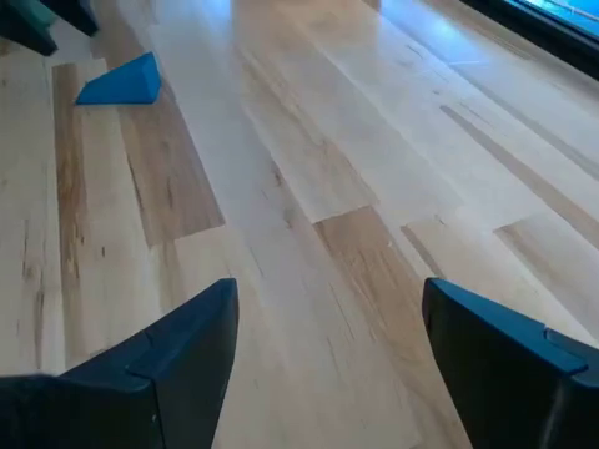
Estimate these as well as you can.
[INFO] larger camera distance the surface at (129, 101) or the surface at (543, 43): the surface at (543, 43)
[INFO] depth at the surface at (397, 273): 21 centimetres
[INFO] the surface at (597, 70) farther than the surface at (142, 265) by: 12 centimetres
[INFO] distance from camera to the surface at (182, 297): 20 centimetres
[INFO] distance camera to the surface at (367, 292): 20 centimetres
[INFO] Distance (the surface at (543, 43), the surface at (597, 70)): 6 centimetres
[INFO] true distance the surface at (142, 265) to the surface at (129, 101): 15 centimetres
